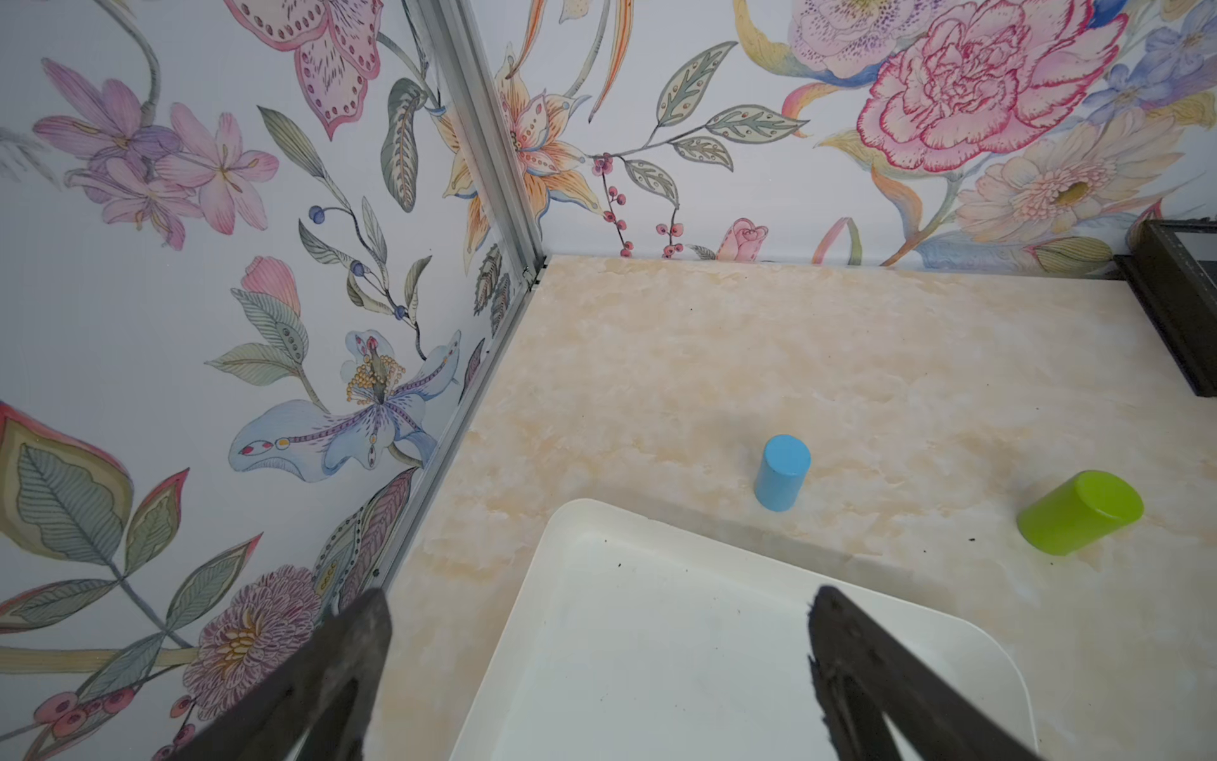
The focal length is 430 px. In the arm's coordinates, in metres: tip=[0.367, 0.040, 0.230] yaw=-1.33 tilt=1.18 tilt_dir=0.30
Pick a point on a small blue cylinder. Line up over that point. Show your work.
Small blue cylinder: at (782, 473)
Spot straight below the gripper: (655, 706)
Error right in the picture ≈ 0.095 m
Error up in the picture ≈ 0.111 m
Picture right, in the arm's axes = (cos(yaw), sin(yaw)) = (cos(-1.33), sin(-1.33)) = (0.238, -0.971)
Picture up, in the arm's axes = (-sin(yaw), cos(yaw)) = (0.971, 0.238)
Move = error right × picture right + error up × picture up = 0.095 × (0.238, -0.971) + 0.111 × (0.971, 0.238) = (0.130, -0.066) m
New position = tip + move = (0.367, 0.040) + (0.130, -0.066) = (0.497, -0.026) m
Distance to move = √(0.130² + (-0.066)²) = 0.146 m
Lined up before moving (within 0.02 m)? 0.146 ≥ 0.02, so no
